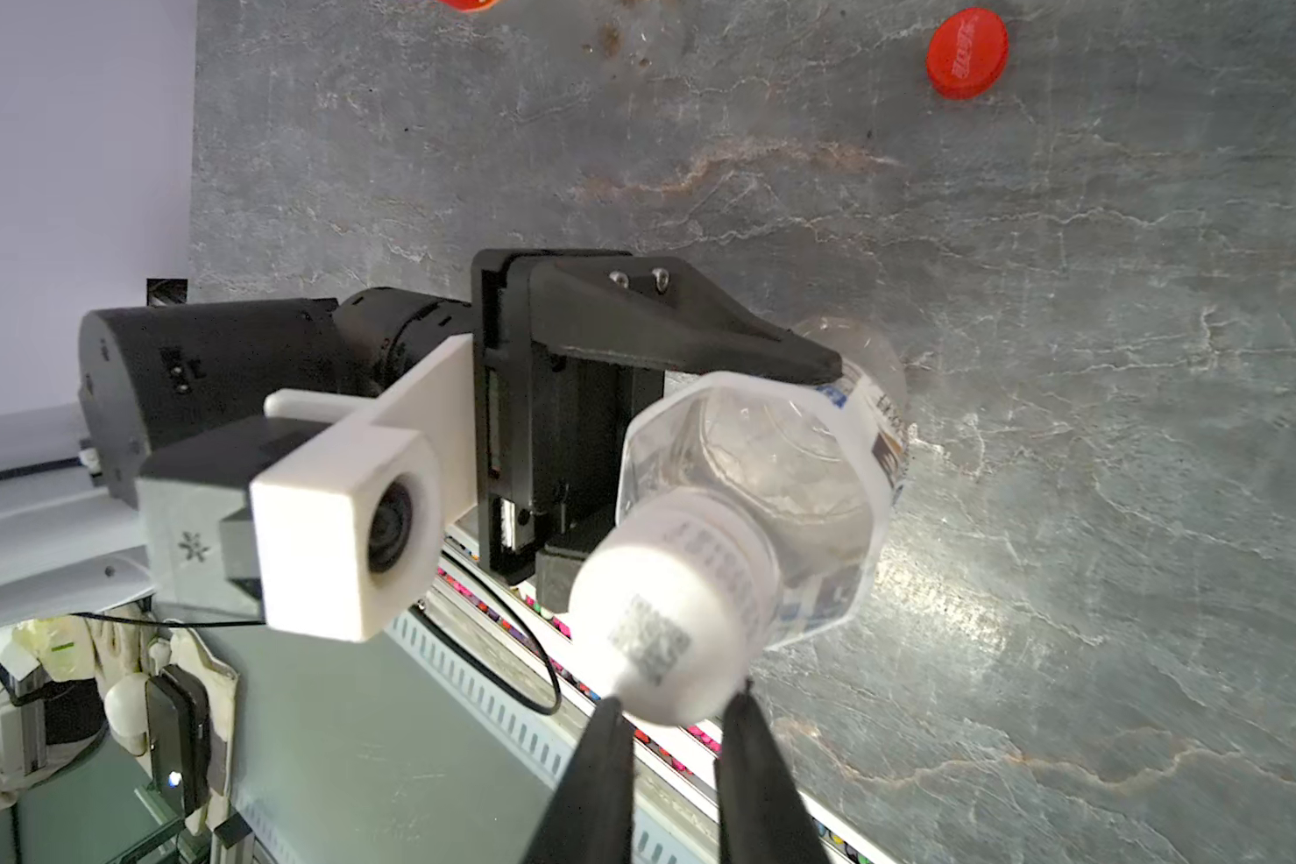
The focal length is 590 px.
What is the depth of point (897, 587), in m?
0.287
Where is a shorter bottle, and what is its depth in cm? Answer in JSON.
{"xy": [737, 555], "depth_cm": 9.6}
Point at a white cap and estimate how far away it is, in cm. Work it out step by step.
Location: (673, 595)
Opposite edges: (589, 557), (757, 653)
Apparent size = sqrt((757 - 589)**2 + (653 - 557)**2) = 193 px
Real size ~ 3.0 cm
Depth = focal length * real size / apparent size = 590 * 3.0 / 193 = 9.2 cm
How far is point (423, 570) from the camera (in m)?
0.132
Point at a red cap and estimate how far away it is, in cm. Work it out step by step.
Location: (971, 39)
Opposite edges: (940, 26), (995, 81)
Apparent size = sqrt((995 - 940)**2 + (81 - 26)**2) = 78 px
Real size ~ 3.0 cm
Depth = focal length * real size / apparent size = 590 * 3.0 / 78 = 22.7 cm
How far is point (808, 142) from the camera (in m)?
0.277
